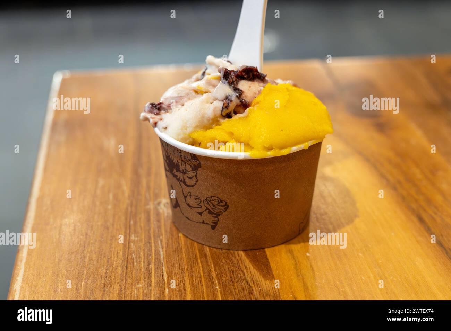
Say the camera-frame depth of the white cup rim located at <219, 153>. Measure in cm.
Around 37.2 cm
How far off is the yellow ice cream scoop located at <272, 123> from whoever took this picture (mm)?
Around 377 mm
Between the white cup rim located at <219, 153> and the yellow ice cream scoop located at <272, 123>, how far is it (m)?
Around 0.033 m
